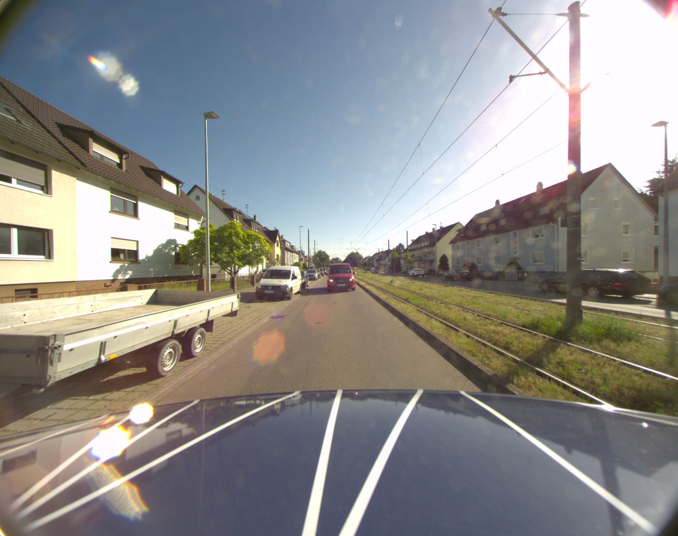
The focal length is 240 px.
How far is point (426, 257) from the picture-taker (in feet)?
185

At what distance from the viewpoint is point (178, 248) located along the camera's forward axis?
1834 cm

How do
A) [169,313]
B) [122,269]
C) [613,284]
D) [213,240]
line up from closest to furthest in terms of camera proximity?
[169,313] → [613,284] → [122,269] → [213,240]

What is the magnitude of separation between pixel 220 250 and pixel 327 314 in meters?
12.1

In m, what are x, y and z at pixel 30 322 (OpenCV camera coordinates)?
(-4.59, 0.77, 3.54)

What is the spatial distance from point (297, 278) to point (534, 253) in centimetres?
2854

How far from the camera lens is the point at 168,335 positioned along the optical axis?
342 centimetres

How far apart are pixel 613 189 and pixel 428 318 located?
31718mm

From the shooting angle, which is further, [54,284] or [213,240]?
[213,240]

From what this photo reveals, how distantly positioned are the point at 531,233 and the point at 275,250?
37.6 metres

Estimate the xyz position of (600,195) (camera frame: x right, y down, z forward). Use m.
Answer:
(26.56, -7.65, 24.33)

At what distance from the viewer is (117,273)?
520 inches

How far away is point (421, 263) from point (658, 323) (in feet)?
173

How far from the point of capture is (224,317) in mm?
5245

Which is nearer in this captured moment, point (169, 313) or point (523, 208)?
point (169, 313)

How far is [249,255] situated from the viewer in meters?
18.7

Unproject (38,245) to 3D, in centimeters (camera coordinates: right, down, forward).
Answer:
(-1284, -105, 1013)

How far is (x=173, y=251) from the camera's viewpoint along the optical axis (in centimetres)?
1773

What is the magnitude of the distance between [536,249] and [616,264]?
6.89m

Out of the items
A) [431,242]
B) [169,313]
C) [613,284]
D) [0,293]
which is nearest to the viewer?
[169,313]

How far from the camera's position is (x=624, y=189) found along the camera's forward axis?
2433 centimetres

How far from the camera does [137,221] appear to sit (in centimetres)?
1452
